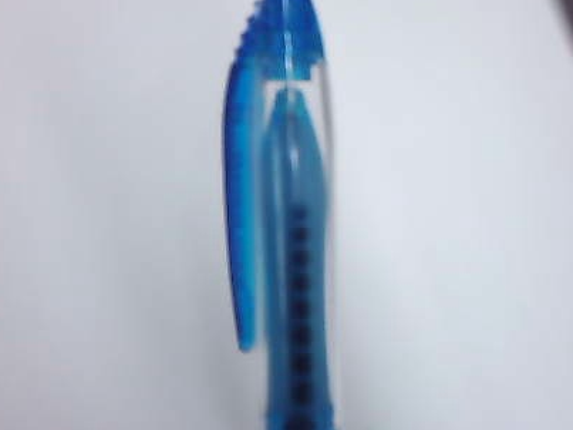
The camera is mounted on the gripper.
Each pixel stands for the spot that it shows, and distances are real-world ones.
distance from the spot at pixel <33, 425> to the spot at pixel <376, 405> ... 11 cm.
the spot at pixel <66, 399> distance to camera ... 22 cm.
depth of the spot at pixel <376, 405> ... 22 cm.
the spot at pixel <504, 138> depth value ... 24 cm.
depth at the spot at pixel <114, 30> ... 23 cm.
